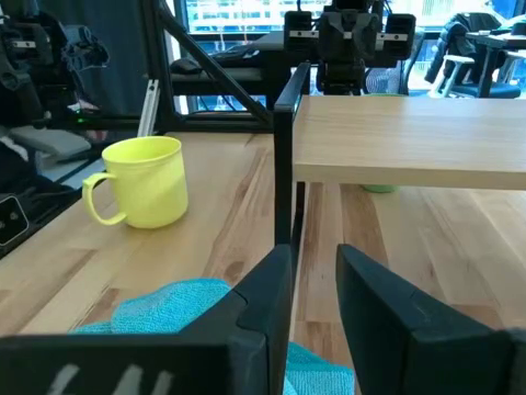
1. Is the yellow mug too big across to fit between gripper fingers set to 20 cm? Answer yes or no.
No.
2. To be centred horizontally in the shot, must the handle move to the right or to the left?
right
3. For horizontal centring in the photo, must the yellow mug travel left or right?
right
